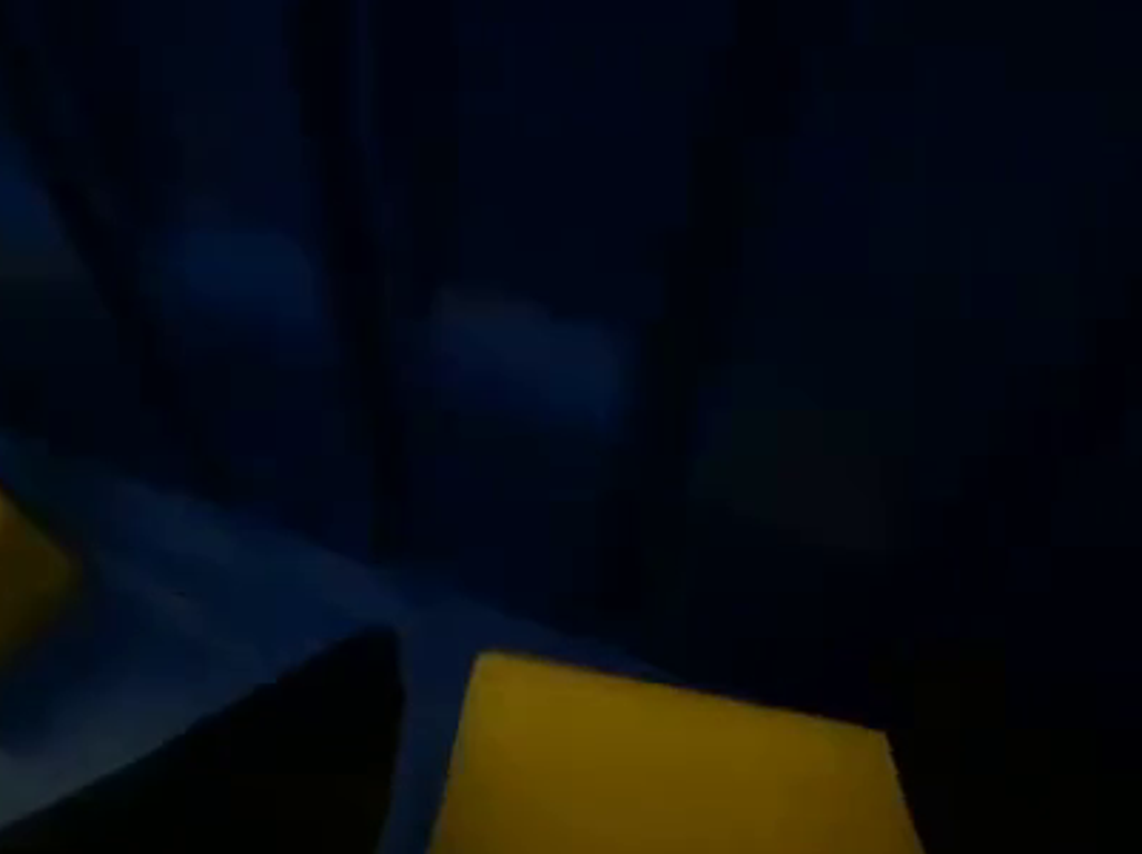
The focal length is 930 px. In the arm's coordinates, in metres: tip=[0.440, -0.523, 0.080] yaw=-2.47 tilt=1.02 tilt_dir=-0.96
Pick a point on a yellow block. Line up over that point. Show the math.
Yellow block: pixel (679, 829)
Where the gripper would land: (647, 673)
Gap right in the picture ≈ 0.003 m
Gap up in the picture ≈ -0.017 m
Picture right, in the arm's axes = (cos(yaw), sin(yaw)) = (cos(-2.47), sin(-2.47)) = (-0.783, -0.622)
Picture up, in the arm's axes = (-sin(yaw), cos(yaw)) = (0.622, -0.783)
Move = gap right · picture right + gap up · picture up = 0.003 · (-0.783, -0.622) + (-0.017) · (0.622, -0.783) = (-0.013, 0.011) m
Target = tip + move = (0.440, -0.523) + (-0.013, 0.011) = (0.427, -0.512) m
Length of the move = √((-0.013)² + 0.011²) = 0.017 m
Lined up to begin with (within 0.02 m)? 0.017 < 0.02, so yes
